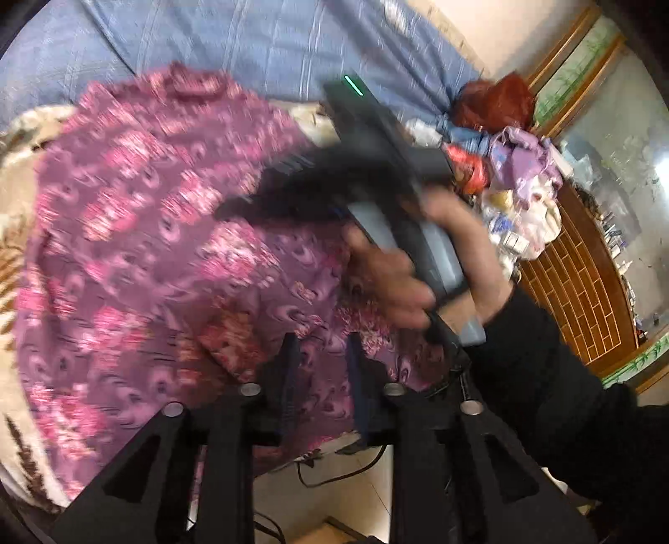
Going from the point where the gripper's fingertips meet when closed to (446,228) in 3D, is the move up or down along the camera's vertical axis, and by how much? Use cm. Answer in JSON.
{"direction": "up", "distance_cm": 6.6}

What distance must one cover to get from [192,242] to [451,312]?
22.9 cm

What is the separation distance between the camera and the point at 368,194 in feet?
0.51

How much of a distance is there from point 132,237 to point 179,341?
109 mm

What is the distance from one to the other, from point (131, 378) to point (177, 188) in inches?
7.78

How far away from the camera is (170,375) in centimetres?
16.5

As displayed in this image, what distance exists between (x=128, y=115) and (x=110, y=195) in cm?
16.6

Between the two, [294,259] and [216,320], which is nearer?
[216,320]

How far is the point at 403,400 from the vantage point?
75 mm

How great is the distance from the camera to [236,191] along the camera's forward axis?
273mm

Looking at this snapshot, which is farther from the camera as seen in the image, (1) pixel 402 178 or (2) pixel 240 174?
(2) pixel 240 174

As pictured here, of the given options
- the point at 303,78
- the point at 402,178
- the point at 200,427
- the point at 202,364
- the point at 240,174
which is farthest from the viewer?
the point at 303,78

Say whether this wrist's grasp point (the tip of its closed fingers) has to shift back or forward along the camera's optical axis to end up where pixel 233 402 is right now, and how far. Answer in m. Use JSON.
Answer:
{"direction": "back", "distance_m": 0.057}

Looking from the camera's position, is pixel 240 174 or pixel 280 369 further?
pixel 240 174

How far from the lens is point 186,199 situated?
0.782ft

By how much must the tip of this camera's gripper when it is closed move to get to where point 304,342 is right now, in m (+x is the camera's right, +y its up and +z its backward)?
(-0.017, -0.029, -0.102)

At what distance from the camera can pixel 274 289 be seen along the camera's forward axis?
0.24 meters

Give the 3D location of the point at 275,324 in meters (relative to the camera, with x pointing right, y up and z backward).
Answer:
(-0.043, -0.045, -0.228)

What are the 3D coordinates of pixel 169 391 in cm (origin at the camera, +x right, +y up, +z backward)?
(-11.8, -9.1, -15.8)

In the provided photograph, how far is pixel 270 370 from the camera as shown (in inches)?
3.74

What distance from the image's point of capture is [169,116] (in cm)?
27.8

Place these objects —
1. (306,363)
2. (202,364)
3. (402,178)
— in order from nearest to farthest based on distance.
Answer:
(402,178) → (202,364) → (306,363)

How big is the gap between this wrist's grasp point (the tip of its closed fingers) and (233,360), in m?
0.10

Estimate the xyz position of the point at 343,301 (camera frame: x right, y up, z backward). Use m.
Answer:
(0.021, -0.028, -0.267)

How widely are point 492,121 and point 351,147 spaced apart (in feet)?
2.31

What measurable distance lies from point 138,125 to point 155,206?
169 mm

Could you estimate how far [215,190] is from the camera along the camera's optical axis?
26.1cm
